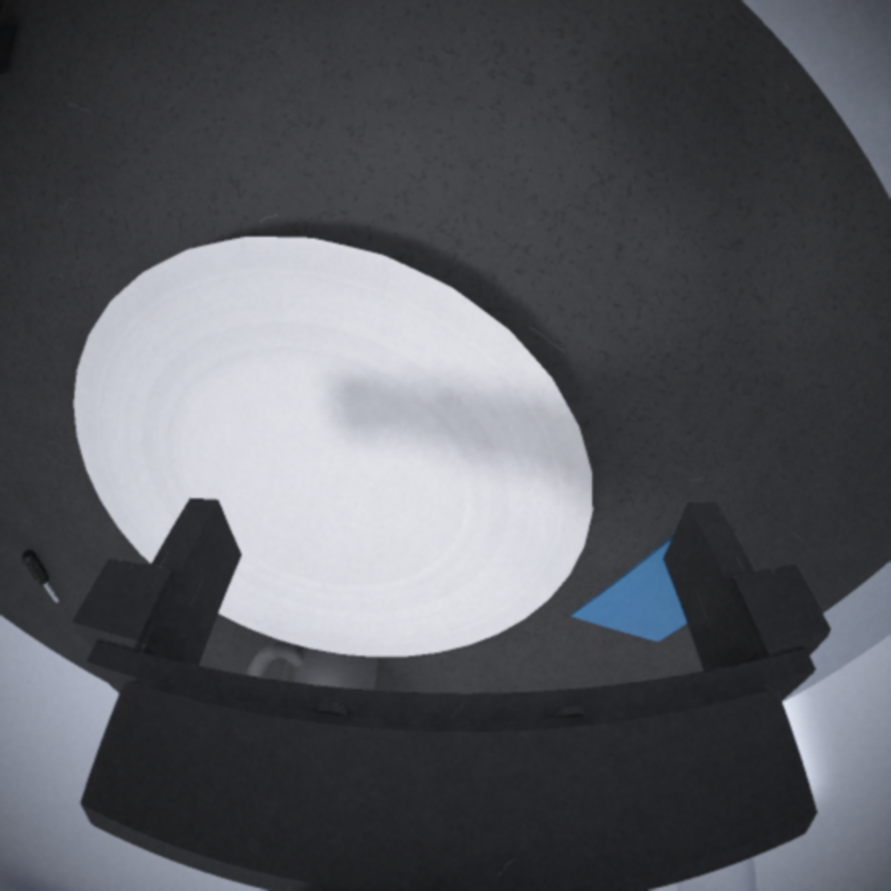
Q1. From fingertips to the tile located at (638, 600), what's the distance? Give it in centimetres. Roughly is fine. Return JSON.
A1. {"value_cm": 20}

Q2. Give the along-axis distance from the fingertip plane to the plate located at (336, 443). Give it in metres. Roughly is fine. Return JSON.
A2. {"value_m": 0.08}

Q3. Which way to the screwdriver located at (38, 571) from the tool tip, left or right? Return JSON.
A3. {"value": "left"}

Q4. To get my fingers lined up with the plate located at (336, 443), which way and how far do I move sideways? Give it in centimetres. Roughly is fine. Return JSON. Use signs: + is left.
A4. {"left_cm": 5}

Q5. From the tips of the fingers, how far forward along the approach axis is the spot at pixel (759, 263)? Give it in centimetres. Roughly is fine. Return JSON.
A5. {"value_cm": 7}

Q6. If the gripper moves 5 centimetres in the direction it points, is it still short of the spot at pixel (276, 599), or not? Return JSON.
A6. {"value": true}

